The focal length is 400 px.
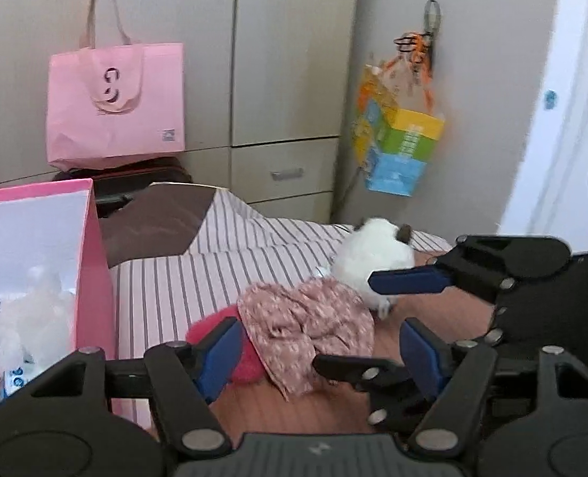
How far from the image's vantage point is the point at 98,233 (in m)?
0.297

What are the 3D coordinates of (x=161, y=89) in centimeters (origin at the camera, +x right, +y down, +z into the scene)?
(-29.4, -32.4, 79.5)

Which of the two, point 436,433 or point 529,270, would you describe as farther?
point 529,270

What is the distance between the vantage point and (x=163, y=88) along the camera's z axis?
0.797m

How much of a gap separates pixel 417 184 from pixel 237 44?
569 mm

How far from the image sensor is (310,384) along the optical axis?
0.859ft

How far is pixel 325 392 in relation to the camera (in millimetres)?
276

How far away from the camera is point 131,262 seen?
0.380 m

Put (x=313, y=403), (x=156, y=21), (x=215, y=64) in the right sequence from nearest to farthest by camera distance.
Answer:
(x=313, y=403)
(x=156, y=21)
(x=215, y=64)

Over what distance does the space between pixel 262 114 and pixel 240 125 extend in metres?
0.066

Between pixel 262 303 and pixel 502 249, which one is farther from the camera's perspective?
pixel 262 303

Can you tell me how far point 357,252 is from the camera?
334 millimetres

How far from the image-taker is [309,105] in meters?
1.104

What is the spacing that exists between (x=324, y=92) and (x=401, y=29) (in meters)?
0.313

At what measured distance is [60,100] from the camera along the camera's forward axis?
28.40 inches

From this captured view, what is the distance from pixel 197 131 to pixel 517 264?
0.941 m

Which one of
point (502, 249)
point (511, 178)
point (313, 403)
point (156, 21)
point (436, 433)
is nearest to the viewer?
point (436, 433)

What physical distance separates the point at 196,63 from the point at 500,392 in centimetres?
99.4

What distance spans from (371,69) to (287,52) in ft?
0.871

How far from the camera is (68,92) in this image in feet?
2.382

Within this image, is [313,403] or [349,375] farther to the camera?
[313,403]

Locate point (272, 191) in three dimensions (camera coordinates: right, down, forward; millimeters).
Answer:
(-66, -145, 1215)

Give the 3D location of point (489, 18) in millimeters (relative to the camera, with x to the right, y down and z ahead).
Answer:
(356, -408, 589)
